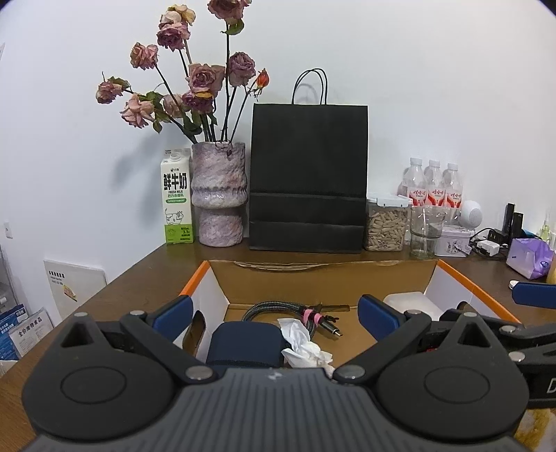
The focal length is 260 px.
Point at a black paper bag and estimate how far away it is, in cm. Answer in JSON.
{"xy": [308, 177], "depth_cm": 54.7}
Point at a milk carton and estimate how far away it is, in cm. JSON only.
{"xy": [176, 196], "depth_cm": 59.4}
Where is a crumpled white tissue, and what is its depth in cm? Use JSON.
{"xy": [304, 348], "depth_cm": 20.7}
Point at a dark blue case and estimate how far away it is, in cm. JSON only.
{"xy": [243, 344], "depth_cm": 22.4}
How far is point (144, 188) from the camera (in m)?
0.698
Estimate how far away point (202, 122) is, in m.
0.511
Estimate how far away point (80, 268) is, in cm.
79.4
